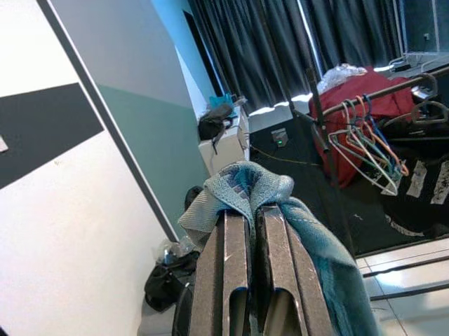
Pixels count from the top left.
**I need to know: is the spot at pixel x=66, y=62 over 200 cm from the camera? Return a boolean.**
False

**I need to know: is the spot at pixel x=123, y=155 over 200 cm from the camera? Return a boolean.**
False

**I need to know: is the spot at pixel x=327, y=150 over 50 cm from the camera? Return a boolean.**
True

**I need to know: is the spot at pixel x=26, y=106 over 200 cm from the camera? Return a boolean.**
False

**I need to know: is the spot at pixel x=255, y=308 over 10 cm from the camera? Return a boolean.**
False

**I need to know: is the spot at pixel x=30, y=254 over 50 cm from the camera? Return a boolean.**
True

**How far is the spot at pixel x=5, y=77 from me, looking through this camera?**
~82.4 cm.

